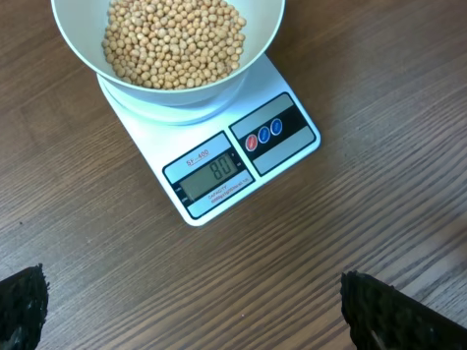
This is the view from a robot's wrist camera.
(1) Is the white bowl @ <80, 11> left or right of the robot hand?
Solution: Left
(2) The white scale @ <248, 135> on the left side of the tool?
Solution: No
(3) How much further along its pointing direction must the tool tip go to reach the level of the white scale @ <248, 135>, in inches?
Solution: Approximately 8.3 in
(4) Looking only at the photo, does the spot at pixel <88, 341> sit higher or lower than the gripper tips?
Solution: Lower
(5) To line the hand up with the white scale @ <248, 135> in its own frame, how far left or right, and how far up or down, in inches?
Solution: 1.7 in right, 1.0 in down
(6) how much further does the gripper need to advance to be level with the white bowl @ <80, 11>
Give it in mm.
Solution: Approximately 202 mm
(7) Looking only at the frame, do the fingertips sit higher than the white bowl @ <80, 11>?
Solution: No
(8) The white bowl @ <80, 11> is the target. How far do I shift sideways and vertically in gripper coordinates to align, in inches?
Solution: 3.7 in left, 3.0 in up
